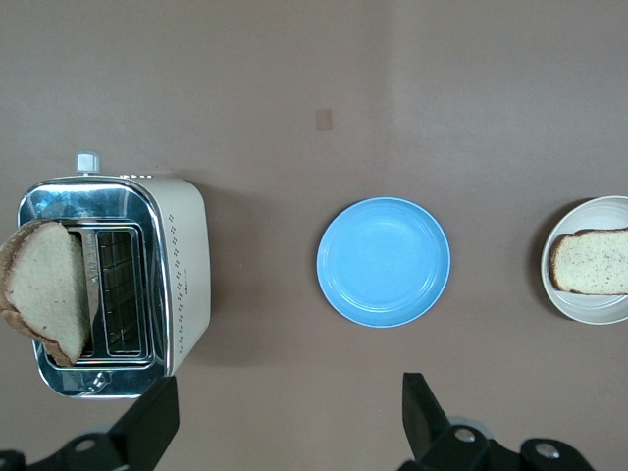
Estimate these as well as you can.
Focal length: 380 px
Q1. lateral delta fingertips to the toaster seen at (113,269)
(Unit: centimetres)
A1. Approximately 21.3 cm to the left.

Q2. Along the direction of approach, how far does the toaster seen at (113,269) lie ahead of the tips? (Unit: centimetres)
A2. About 25.1 cm.

